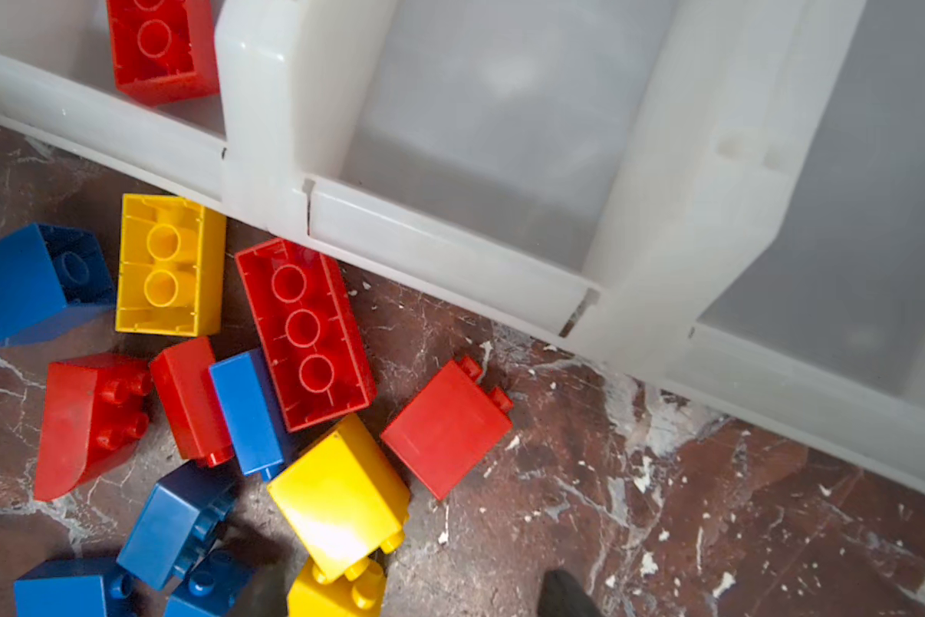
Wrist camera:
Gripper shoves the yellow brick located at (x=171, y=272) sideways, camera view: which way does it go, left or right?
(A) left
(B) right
A
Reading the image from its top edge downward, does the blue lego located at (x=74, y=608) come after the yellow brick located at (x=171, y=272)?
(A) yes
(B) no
A
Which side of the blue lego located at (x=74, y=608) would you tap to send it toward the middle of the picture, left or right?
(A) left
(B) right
A
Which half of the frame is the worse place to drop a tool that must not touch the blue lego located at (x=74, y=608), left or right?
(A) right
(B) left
B
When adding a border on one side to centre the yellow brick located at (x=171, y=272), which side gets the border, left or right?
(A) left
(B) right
A
